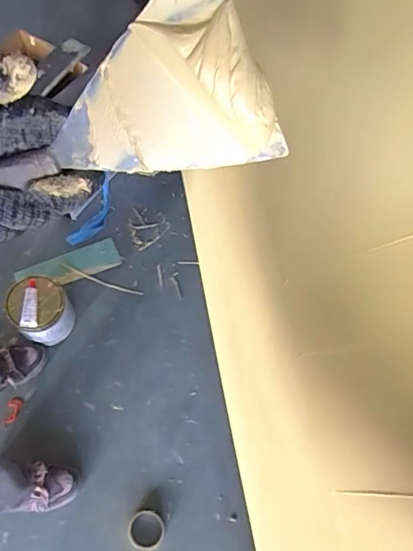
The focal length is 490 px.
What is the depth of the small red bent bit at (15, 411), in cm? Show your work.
Endpoints: (18, 396), (5, 426)
True span ~ 8.6 cm
Apparent span = sqrt((18 - 5)**2 + (426 - 396)**2) = 33 px
Distance = focal length * true span / apparent span = 490 * 8.6 / 33 = 127.7 cm
